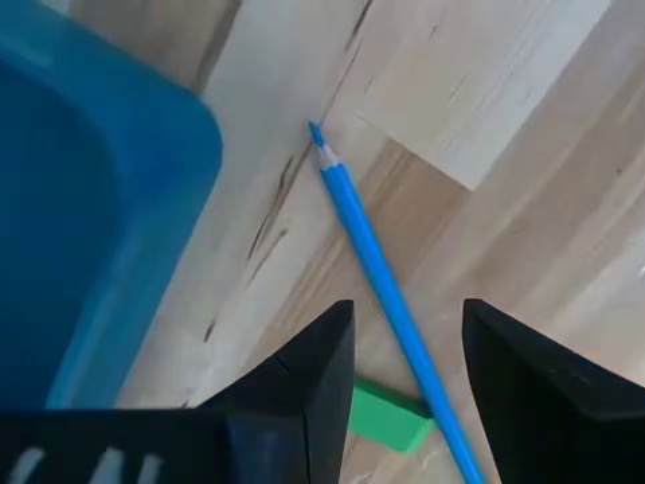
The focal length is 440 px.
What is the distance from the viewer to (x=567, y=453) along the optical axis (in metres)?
0.058

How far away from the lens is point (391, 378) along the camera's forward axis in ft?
0.542

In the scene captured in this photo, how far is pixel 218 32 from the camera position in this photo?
0.133 metres

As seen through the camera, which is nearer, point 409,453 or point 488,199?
point 488,199

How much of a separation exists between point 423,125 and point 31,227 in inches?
5.54

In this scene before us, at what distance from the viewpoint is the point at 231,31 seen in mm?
133

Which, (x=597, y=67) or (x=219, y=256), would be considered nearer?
(x=597, y=67)

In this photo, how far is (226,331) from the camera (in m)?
0.169

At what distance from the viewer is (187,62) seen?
0.138 metres

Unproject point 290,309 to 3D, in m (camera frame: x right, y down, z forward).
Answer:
(-0.011, 0.025, 0.162)

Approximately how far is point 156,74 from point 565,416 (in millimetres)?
135

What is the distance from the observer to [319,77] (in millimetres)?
133

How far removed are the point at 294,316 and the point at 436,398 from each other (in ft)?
0.203

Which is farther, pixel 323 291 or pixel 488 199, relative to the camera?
pixel 323 291

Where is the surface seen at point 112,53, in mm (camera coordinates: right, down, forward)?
(-58, -53, 129)

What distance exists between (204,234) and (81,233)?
0.145 ft

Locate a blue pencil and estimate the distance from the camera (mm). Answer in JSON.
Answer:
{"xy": [378, 274], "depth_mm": 148}

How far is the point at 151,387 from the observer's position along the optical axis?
0.184 meters
